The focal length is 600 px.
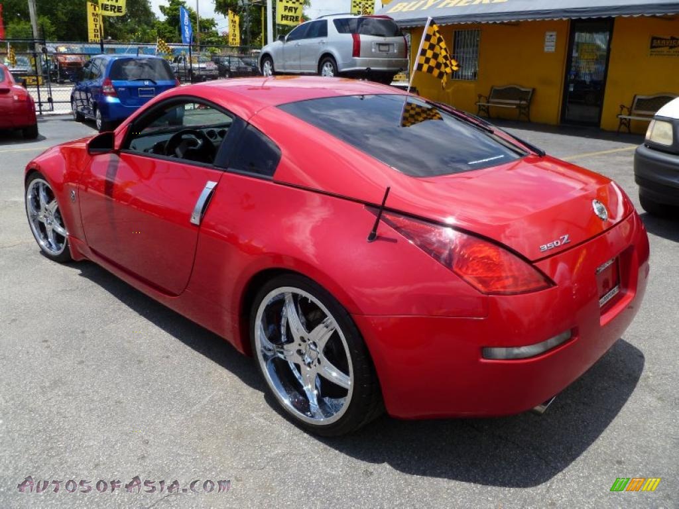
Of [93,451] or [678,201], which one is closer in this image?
[93,451]

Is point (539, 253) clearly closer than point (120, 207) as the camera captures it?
Yes

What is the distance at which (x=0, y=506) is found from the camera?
2248 millimetres

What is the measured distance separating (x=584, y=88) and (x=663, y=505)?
13.0m

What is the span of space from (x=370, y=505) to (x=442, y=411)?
440mm

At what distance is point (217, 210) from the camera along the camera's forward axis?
2.89 meters

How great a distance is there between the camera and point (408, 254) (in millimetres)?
2207

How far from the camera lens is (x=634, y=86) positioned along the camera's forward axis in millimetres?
12539

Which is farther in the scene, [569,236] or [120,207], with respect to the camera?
[120,207]

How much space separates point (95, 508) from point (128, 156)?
2.09 m

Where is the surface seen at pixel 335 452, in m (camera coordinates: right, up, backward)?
(-0.02, -0.84, -2.56)

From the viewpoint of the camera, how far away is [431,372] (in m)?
2.21

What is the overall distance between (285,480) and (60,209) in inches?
114

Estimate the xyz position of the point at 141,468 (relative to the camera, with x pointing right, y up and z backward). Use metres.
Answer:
(-0.80, -0.87, -2.45)

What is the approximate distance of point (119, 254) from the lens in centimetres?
372

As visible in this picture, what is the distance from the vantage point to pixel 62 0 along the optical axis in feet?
214

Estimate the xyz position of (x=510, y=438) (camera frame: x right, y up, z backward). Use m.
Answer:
(0.74, -0.80, -2.63)

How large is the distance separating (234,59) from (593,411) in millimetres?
30384

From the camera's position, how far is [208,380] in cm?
312

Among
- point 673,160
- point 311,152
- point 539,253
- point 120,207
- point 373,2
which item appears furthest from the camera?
point 373,2

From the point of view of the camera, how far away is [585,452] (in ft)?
8.30

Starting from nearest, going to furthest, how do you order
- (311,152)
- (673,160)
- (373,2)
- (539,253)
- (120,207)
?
(539,253), (311,152), (120,207), (673,160), (373,2)

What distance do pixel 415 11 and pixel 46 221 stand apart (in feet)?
44.7
